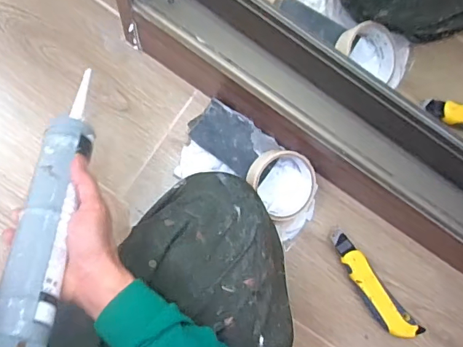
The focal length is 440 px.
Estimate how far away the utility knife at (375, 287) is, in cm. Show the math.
Edge pixels: (330, 236), (414, 338)
True size parallel to the image plane ~ 17.5 cm
Size in pixels = sqrt((414 - 330)**2 + (338 - 236)**2) = 132 px
Depth = focal length * true size / size in pixels = 440 * 17.5 / 132 = 58.3 cm
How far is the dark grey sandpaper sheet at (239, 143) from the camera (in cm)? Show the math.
Edge pixels: (211, 99), (278, 149)
True size parallel to the image plane ~ 10.7 cm
Size in pixels = sqrt((278 - 211)**2 + (149 - 99)**2) = 84 px
Depth = focal length * true size / size in pixels = 440 * 10.7 / 84 = 56.0 cm
